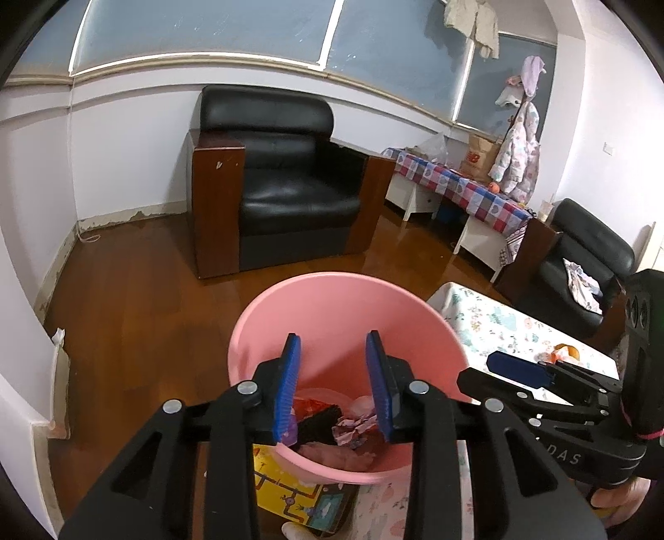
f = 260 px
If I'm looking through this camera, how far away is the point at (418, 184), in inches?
I'd estimate 70.7 inches.
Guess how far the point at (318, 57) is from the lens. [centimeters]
Estimated at 118.4 centimeters.
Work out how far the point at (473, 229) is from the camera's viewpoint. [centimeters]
Roughly 153.6 centimeters.
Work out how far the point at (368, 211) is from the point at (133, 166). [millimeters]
That's roughly 1368 millimeters.
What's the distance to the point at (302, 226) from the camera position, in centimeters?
102.9 centimeters or so.
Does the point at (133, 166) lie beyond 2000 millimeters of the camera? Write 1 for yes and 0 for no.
0
